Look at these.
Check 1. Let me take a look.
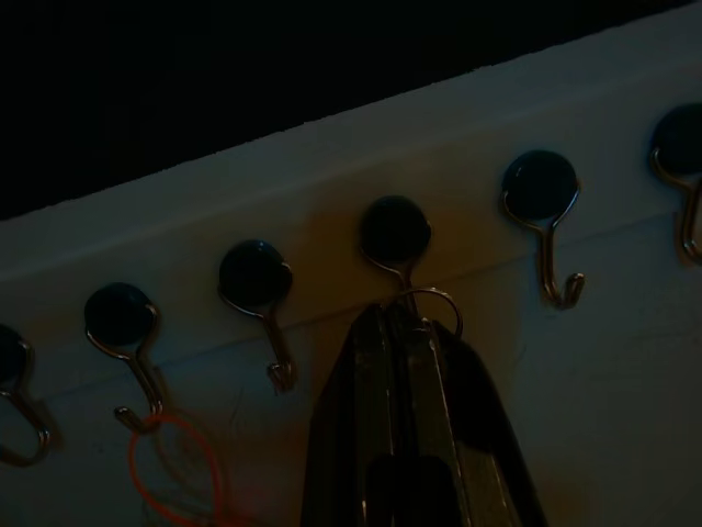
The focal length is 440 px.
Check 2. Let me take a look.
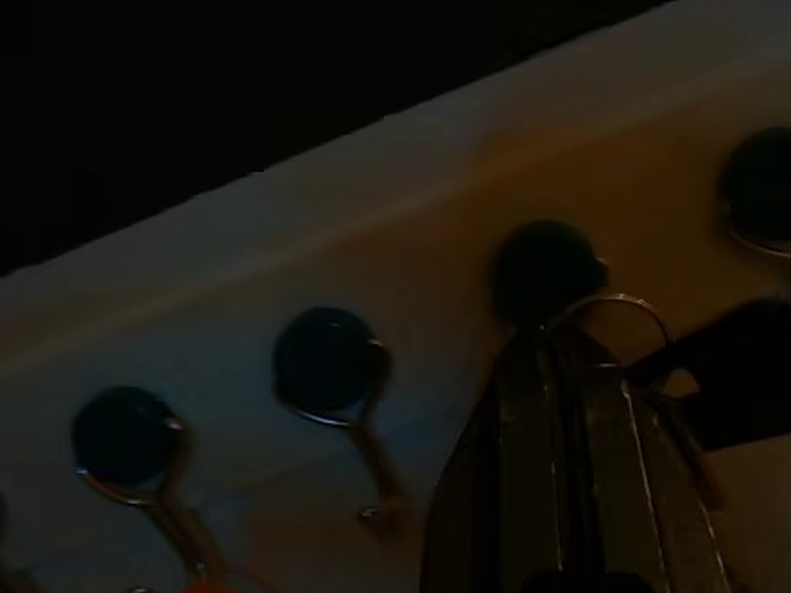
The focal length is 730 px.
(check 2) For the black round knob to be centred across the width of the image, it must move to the right.
